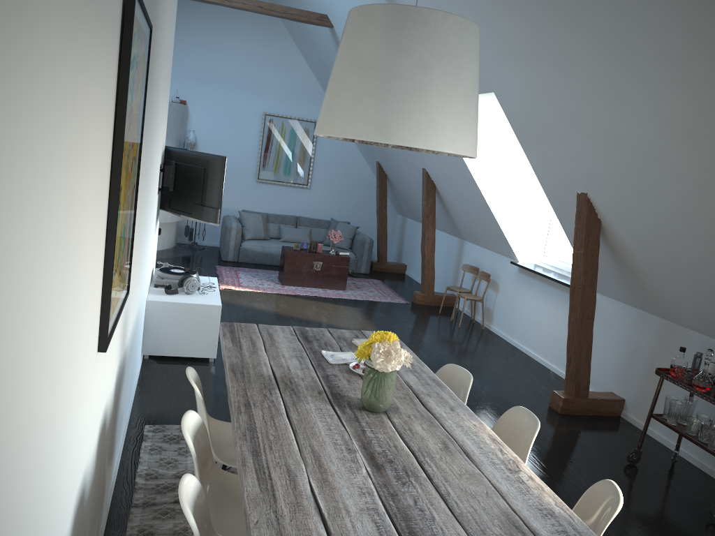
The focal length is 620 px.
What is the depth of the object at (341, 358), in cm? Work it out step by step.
Edge pixels: (322, 354), (356, 357)
Actual span ≈ 18.8 cm
Span in the image = √((356 − 322)² + (357 − 354)²) = 34 px
Depth = focal length × actual span / span in the image = 620 × 18.8 / 34 = 342.8 cm
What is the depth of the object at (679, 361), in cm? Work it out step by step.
Edge pixels: (682, 346), (675, 377)
Actual span ≈ 22.4 cm
Span in the image = √((682 − 675)² + (377 − 346)²) = 32 px
Depth = focal length × actual span / span in the image = 620 × 22.4 / 32 = 434.0 cm
